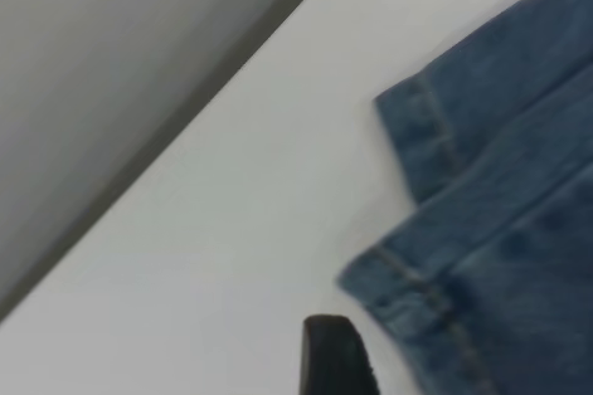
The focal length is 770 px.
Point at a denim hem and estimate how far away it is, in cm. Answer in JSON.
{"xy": [460, 393], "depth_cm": 25.5}
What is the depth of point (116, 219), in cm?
33.1
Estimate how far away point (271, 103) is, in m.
0.299
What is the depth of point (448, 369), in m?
0.258
